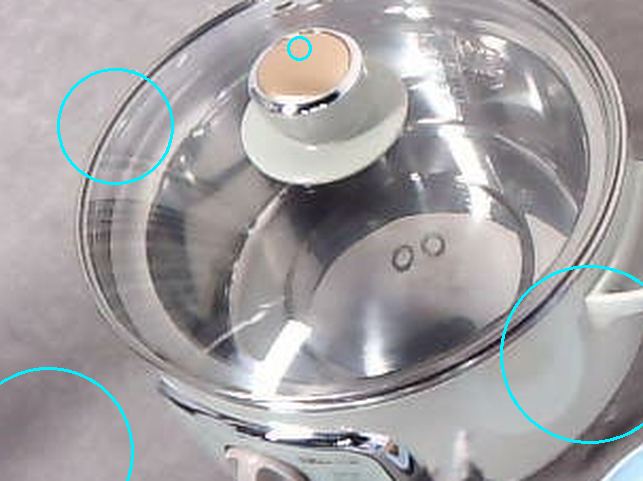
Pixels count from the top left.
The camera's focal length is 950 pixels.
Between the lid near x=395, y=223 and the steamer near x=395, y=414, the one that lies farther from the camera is the lid.
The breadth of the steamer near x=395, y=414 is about 23 centimetres.
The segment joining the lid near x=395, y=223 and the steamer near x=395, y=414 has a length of 19 centimetres.
